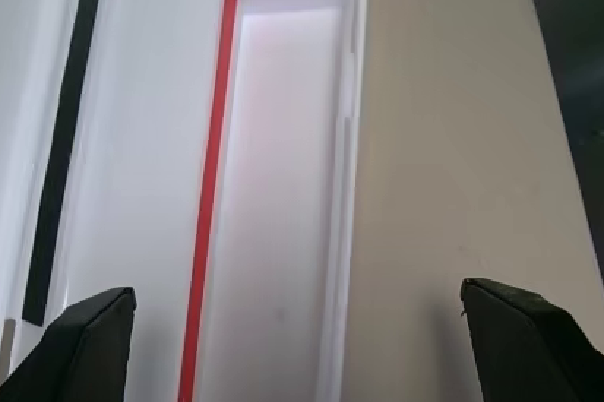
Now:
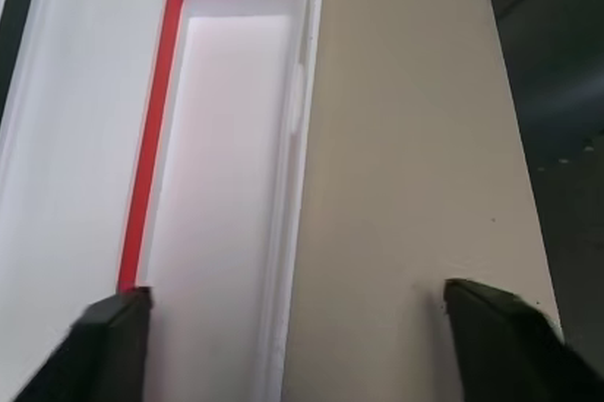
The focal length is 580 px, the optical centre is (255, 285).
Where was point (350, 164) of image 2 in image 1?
[401, 144]
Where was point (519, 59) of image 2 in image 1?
[557, 33]
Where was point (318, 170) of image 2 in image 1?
[371, 151]
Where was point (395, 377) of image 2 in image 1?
[450, 337]
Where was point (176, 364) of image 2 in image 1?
[250, 331]
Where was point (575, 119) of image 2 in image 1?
out of view
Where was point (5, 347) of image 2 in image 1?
hidden
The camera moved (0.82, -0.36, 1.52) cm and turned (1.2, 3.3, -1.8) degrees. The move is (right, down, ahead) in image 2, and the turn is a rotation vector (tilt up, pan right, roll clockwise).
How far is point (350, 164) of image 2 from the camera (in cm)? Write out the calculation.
In image 1: (401, 144)
Lens distortion: small
With the camera's turn undone = (401, 144) rotated by (-1.2, -3.3, 1.8) degrees = (369, 163)
Disparity in x = 369 − 350 = 19 px
Pixels from centre = 369 − 255 = 114 px
Depth = (focal length × move right − pixels from centre × move ahead) / disparity = (580 × 0.82 − 114 × 1.52) / 19 = (475.6 − 173.28) / 19 = 302.32 / 19 = 15.9 cm
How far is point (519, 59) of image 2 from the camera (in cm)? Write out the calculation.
In image 1: (557, 33)
Lens distortion: small
With the camera's turn undone = (557, 33) rotated by (-1.2, -3.3, 1.8) degrees = (521, 63)
Disparity in y = 63 − 59 = 4 px, too small to triangulate
Depth by eye ≈ 34.1 cm
